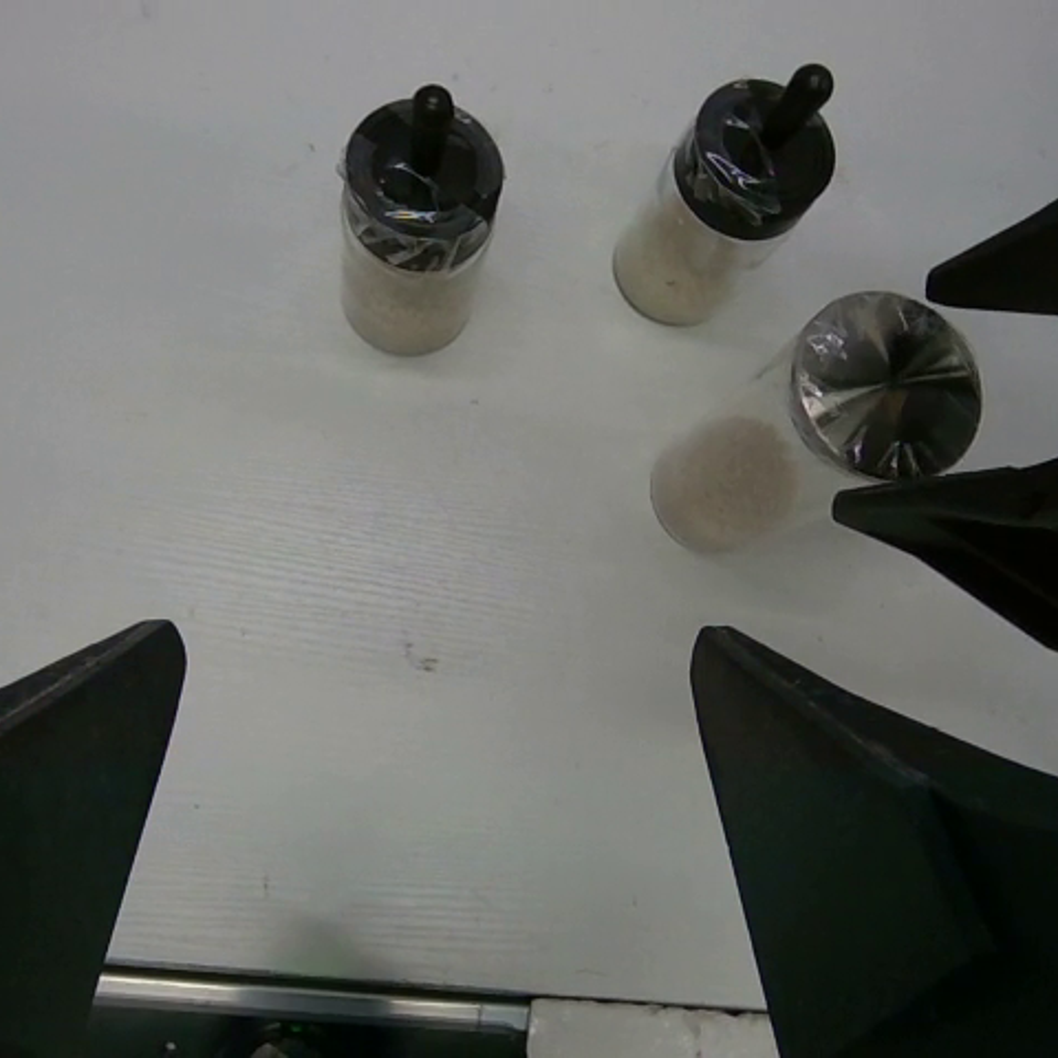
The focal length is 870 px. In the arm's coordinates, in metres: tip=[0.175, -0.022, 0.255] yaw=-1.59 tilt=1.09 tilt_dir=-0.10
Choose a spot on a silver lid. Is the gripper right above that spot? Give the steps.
Silver lid: pixel (887, 391)
Where the gripper would land: (380, 689)
Error right in the image ≈ 0.156 m
Error up in the image ≈ 0.091 m
Image right, in the arm's axes = (cos(yaw), sin(yaw)) = (cos(-1.59), sin(-1.59)) = (-0.019, -1.000)
Image up, in the arm's axes = (-sin(yaw), cos(yaw)) = (1.000, -0.019)
Move = error right * image right + error up * image up = 0.156 * (-0.019, -1.000) + 0.091 * (1.000, -0.019) = (0.088, -0.158) m
Target = tip + move = (0.175, -0.022) + (0.088, -0.158) = (0.263, -0.180) m
Length of the move = sqrt(0.088^2 + (-0.158)^2) = 0.181 m
Lined up (within 0.02 m)? 0.181 >= 0.02, so no
